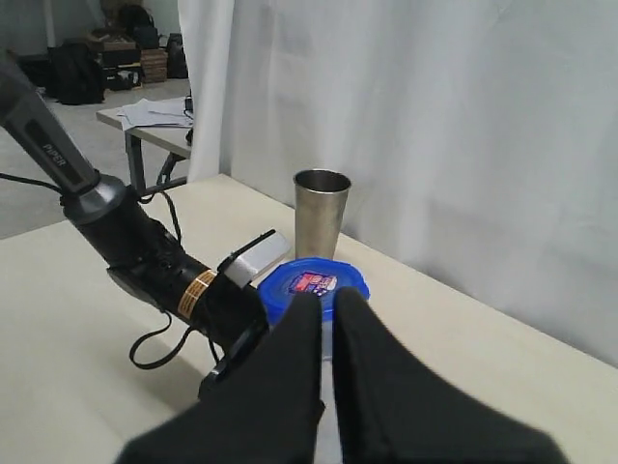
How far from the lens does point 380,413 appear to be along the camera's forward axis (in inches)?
2.45

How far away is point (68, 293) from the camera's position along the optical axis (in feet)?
2.177

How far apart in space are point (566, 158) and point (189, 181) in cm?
71.9

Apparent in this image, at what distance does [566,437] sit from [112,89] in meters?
4.506

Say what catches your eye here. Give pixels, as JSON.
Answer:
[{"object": "lid", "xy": [313, 285]}]

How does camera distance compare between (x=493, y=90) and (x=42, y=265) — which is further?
(x=42, y=265)

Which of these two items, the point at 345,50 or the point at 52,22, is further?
the point at 52,22

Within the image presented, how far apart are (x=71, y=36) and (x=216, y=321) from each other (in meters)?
4.530

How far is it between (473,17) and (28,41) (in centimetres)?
434.5

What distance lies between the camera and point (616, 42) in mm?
513

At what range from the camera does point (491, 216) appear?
68.6 cm

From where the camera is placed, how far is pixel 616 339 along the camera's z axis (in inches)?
25.12

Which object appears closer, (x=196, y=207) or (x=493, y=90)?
(x=493, y=90)

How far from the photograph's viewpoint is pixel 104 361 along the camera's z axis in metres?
0.563

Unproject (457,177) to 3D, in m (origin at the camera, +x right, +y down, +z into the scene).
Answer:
(0.218, -0.051, 0.698)

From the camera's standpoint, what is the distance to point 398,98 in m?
0.709

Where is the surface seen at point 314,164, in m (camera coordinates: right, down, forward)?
(0.011, -0.087, 0.877)

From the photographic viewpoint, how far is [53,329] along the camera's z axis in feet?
1.969
